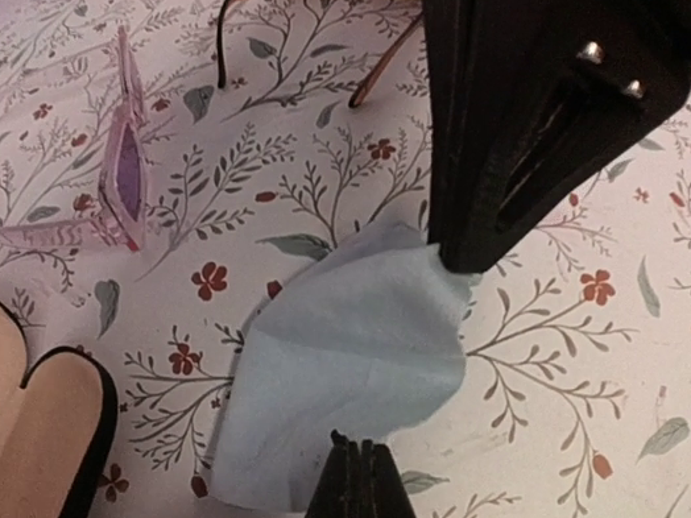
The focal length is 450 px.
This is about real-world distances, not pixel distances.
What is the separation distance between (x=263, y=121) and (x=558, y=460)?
0.21m

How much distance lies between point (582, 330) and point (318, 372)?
0.362 ft

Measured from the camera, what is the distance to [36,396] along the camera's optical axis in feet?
0.48

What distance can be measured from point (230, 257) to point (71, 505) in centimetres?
11.8

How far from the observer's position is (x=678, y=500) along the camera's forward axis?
12.7 cm

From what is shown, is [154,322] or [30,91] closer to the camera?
[154,322]

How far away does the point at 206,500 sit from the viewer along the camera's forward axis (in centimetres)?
14.0

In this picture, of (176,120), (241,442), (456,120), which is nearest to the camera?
(456,120)

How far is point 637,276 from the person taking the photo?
0.586 feet

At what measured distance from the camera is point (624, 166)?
212mm

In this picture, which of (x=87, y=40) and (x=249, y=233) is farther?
(x=87, y=40)

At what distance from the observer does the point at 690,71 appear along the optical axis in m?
0.08

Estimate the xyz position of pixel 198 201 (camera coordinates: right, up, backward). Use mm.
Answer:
(-71, 27, -207)

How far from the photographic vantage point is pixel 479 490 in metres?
0.14

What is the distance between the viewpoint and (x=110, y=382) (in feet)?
0.45

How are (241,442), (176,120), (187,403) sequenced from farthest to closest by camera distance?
(176,120), (187,403), (241,442)

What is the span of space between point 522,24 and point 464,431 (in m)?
0.13

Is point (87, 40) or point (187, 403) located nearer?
point (187, 403)

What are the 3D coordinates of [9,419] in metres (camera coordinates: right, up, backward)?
(-0.136, -0.067, -0.140)

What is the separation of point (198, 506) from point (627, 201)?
0.783ft

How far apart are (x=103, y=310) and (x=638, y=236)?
253mm

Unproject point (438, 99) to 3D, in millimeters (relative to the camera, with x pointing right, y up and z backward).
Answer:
(22, 37, -99)

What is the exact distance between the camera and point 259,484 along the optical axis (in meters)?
0.13
